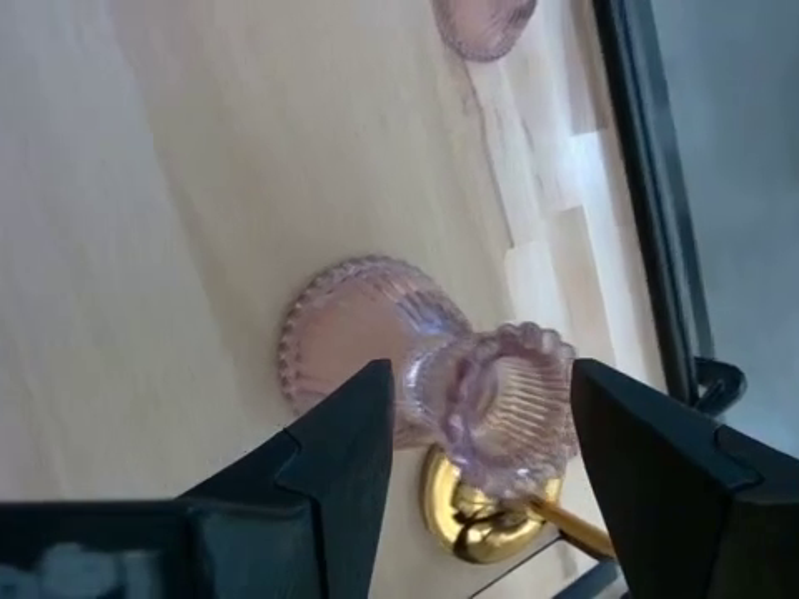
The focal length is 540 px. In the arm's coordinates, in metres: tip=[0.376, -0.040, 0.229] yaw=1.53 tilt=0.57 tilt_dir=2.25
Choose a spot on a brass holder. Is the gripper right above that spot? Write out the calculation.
Brass holder: pixel (485, 529)
Spot straight below the gripper: (466, 382)
Gap right in the picture ≈ 0.050 m
Gap up in the picture ≈ -0.071 m
Picture right, in the arm's axes = (cos(yaw), sin(yaw)) = (cos(1.53), sin(1.53)) = (0.041, 0.999)
Picture up, in the arm's axes = (-sin(yaw), cos(yaw)) = (-0.999, 0.041)
Move = gap right × picture right + gap up × picture up = 0.050 × (0.041, 0.999) + (-0.071) × (-0.999, 0.041) = (0.073, 0.047) m
Goal = tip + move = (0.376, -0.040) + (0.073, 0.047) = (0.449, 0.007) m
Distance to move = √(0.073² + 0.047²) = 0.087 m
Lined up (within 0.02 m)? 0.087 ≥ 0.02, so no
